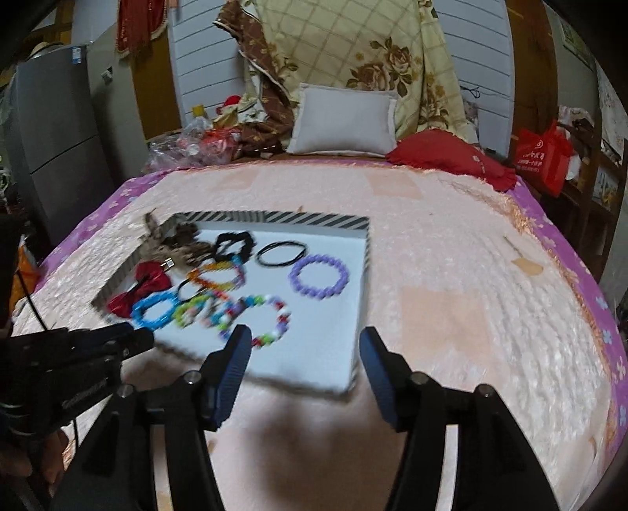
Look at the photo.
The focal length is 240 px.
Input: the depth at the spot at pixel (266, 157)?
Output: Approximately 84 cm
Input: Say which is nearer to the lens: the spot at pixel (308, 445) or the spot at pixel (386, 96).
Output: The spot at pixel (308, 445)
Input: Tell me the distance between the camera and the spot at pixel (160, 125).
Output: Approximately 106 cm
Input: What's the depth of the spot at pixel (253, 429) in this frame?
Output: Approximately 16 cm
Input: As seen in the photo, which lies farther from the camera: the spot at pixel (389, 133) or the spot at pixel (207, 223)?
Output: The spot at pixel (389, 133)
